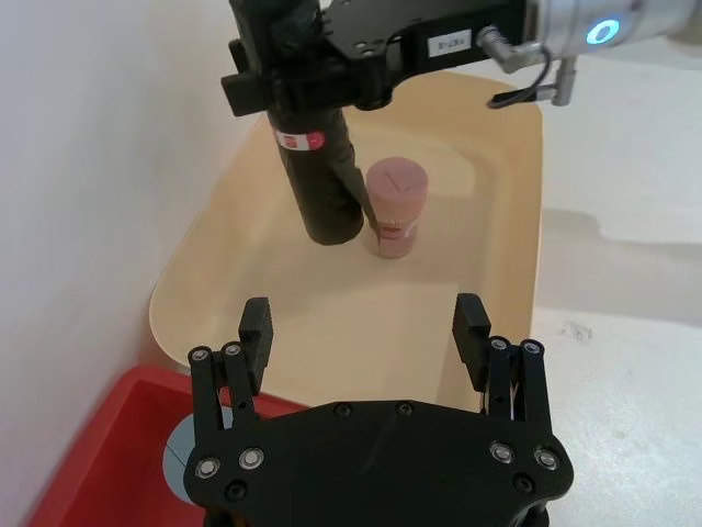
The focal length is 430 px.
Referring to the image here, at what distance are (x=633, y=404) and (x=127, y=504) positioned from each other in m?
0.354

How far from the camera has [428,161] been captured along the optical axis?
46.2cm

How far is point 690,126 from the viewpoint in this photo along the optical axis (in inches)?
19.69

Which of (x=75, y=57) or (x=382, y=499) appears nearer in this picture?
(x=382, y=499)

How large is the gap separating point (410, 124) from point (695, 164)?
313mm

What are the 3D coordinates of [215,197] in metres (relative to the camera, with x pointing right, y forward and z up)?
(-0.107, 0.343, 0.054)

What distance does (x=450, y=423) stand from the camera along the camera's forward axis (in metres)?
0.114

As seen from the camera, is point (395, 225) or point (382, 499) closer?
point (382, 499)

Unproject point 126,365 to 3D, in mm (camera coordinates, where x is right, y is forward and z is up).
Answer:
(-147, 281, -66)

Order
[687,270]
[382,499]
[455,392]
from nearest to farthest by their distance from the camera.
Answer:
[382,499], [455,392], [687,270]

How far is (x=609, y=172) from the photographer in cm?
45.9

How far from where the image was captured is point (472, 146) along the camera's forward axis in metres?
0.466

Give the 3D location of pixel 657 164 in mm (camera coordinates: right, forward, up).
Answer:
(335, 466, 110)

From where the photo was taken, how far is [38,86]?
0.188 metres

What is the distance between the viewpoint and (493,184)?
0.436 metres

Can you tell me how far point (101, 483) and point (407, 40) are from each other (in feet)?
0.928

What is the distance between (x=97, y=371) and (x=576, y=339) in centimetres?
34.8

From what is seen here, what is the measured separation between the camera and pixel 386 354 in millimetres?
336

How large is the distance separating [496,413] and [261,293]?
0.259m

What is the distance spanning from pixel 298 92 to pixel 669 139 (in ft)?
1.624

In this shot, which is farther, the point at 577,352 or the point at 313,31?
the point at 577,352

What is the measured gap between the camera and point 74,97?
0.205m

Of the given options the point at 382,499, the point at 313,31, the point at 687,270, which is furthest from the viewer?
the point at 687,270
